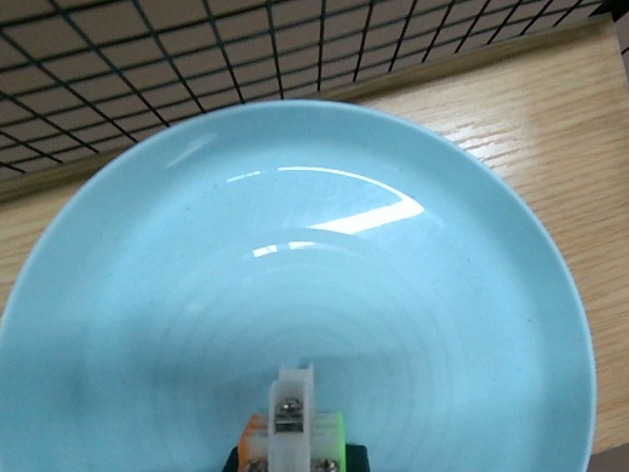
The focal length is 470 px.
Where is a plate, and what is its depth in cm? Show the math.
Pixel: (302, 255)
Opposite edges: (2, 324), (588, 329)
Apparent size = √((588 − 2)² + (329 − 324)²) = 586 px
Actual size ≈ 18.6 cm
Distance from the camera = focal length × actual size / apparent size = 470 × 18.6 / 586 = 14.9 cm
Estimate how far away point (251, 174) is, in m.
0.16
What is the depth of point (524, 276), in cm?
16.2
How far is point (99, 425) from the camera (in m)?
0.16
